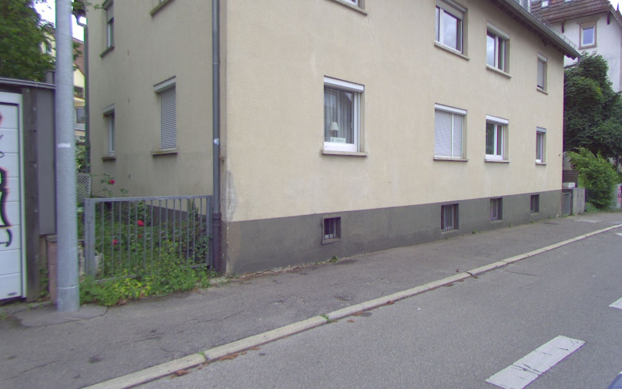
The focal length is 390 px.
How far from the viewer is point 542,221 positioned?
14.8m

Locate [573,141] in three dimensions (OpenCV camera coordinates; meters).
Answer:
(16.44, -3.20, 23.64)

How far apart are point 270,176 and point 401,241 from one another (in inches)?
156

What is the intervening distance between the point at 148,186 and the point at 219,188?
132 inches

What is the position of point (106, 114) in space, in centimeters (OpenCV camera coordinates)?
(-590, -222, 1129)

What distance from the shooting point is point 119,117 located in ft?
32.9

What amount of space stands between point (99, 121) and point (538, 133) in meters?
15.4

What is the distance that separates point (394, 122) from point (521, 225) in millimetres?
7408

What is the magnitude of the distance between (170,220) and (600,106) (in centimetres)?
2628

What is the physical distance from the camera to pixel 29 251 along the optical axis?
4549 mm

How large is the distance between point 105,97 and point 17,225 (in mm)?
7474

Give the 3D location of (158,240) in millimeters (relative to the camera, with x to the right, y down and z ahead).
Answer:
(-2313, 669, 5965)

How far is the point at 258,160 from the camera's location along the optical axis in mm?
6326

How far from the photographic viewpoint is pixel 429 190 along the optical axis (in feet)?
32.0

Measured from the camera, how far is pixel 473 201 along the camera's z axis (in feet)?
37.1

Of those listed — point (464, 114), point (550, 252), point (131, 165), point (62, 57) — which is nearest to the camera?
point (62, 57)

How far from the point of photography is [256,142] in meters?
6.30

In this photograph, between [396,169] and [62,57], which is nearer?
[62,57]

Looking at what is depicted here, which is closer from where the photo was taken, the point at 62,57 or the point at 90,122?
the point at 62,57

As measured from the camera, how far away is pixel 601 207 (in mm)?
20628

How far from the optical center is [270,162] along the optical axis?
21.3 feet

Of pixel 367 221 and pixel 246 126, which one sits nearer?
pixel 246 126

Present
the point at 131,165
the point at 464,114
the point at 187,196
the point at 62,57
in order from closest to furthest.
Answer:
the point at 62,57, the point at 187,196, the point at 131,165, the point at 464,114
